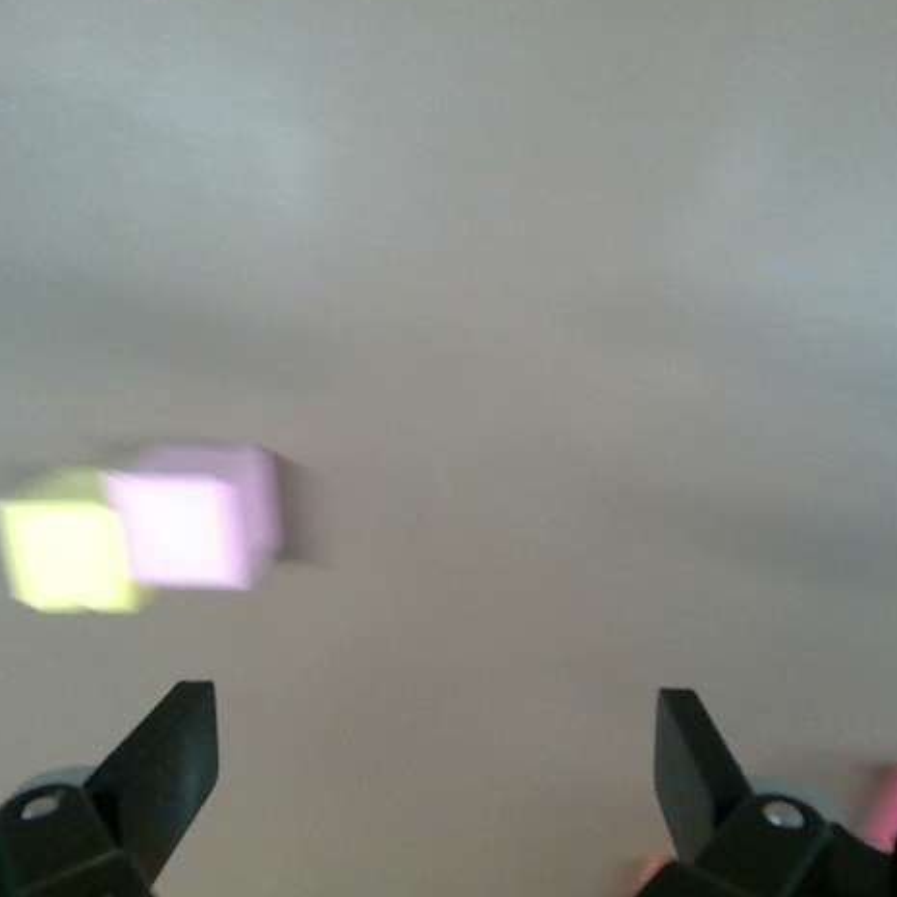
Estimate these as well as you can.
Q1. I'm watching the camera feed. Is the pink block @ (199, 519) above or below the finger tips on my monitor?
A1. above

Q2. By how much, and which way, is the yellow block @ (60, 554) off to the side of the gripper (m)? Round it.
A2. 0.21 m to the left

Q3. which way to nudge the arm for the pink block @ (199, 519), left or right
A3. left

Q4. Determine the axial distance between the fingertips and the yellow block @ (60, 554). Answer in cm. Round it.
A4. around 23 cm

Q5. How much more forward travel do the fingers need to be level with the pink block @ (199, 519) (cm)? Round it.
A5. around 22 cm

